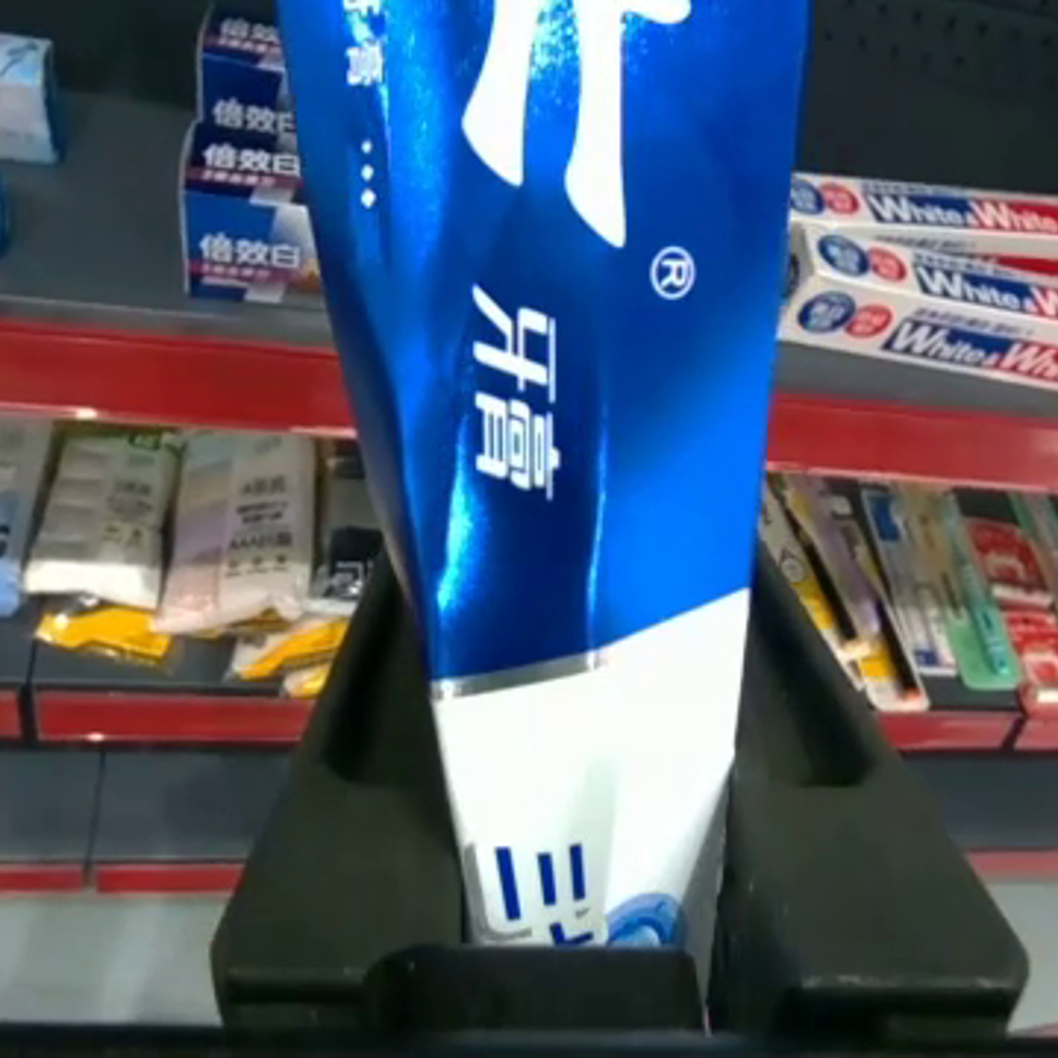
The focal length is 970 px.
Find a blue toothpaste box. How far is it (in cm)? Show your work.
Pixel: (245, 207)
Endpoints: (251, 136), (251, 301)
Span in the image = 301 - 136 = 165 px
Actual span ~ 6.5 cm
Depth = focal length * actual span / span in the image = 970 * 6.5 / 165 = 38.2 cm
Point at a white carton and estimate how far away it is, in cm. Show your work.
Pixel: (891, 304)
Endpoints: (978, 373), (998, 269)
Span in the image = sqrt((998 - 978)**2 + (373 - 269)**2) = 106 px
Actual span ~ 5.1 cm
Depth = focal length * actual span / span in the image = 970 * 5.1 / 106 = 46.7 cm
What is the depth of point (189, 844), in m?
1.078
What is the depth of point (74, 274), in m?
0.402
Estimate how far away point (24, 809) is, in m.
1.064
